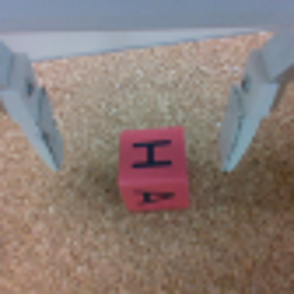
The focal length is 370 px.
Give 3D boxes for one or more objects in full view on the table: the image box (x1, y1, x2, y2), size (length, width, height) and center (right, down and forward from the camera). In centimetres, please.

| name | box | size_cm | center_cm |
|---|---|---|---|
| red letter cube | [119, 126, 189, 210] | [3.5, 3.3, 3.8] | [0.5, 1.4, 20.5] |

